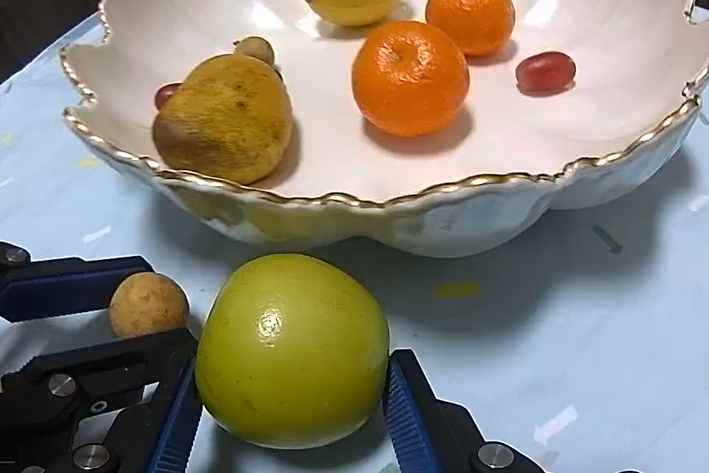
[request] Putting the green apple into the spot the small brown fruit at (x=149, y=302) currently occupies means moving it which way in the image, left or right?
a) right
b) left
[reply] b
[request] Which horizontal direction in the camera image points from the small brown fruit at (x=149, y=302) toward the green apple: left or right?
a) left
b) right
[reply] b
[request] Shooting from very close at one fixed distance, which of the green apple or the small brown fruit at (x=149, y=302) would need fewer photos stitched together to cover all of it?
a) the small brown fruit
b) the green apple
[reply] a
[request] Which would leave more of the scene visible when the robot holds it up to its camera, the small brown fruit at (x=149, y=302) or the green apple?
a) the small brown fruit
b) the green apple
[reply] a
